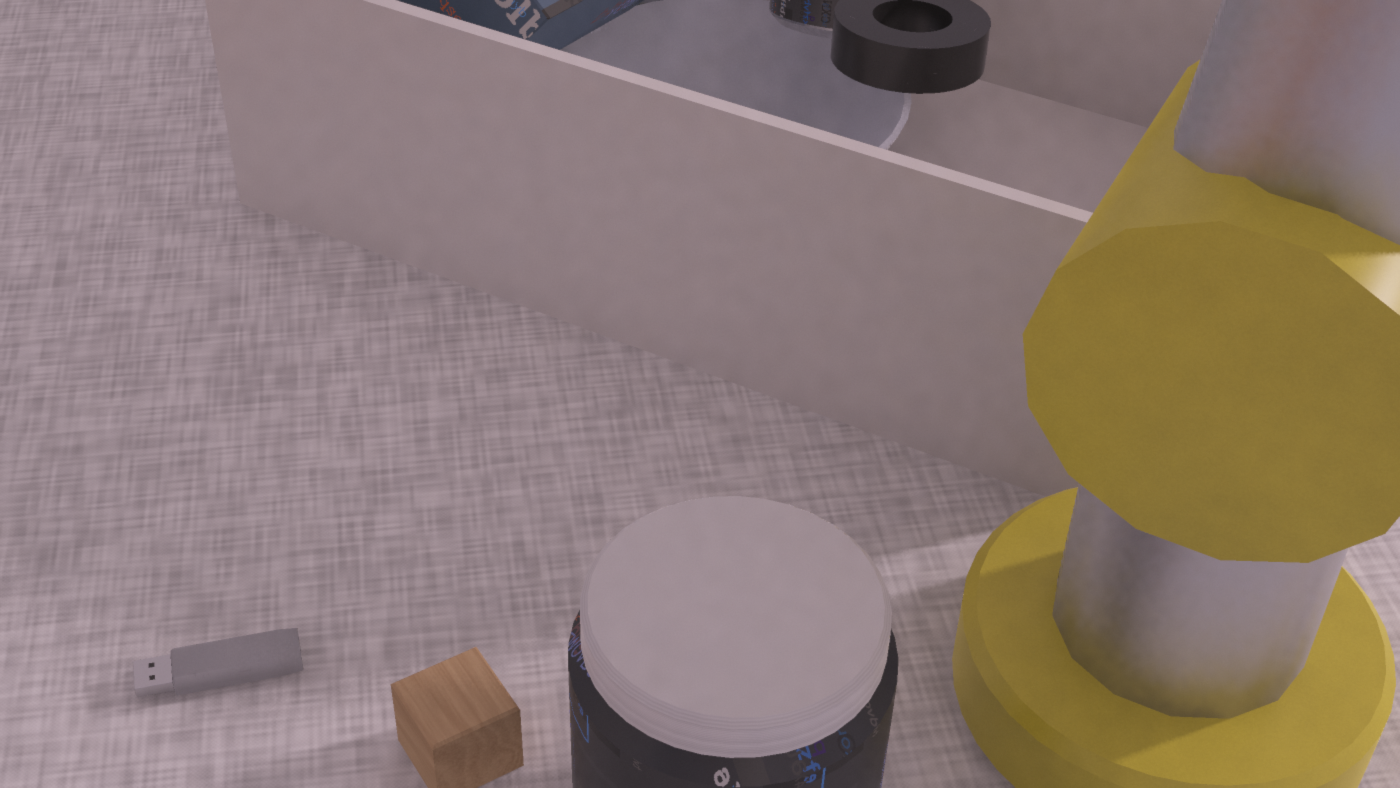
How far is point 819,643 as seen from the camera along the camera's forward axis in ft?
1.479

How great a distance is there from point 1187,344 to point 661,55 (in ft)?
1.457

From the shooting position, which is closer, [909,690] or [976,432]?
[909,690]

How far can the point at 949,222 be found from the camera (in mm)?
603

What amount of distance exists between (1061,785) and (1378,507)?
0.474 feet

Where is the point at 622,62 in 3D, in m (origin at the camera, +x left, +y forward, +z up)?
(0.035, 0.823, 0.151)

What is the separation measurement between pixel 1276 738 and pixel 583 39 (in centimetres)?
44.2

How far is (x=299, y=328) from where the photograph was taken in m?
0.716

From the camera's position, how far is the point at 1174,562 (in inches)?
19.61

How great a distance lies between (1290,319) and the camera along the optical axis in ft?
1.364

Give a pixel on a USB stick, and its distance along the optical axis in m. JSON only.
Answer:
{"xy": [220, 663], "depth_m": 0.575}

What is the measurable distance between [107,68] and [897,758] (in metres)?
0.528

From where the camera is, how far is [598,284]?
0.701m

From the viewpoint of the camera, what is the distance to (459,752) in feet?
1.754

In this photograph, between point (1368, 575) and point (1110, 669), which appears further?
point (1368, 575)

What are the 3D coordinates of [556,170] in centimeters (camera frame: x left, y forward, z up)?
(5.4, 67.6, 8.4)

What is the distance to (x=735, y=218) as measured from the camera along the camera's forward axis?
0.647m

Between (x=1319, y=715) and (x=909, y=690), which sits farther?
(x=909, y=690)
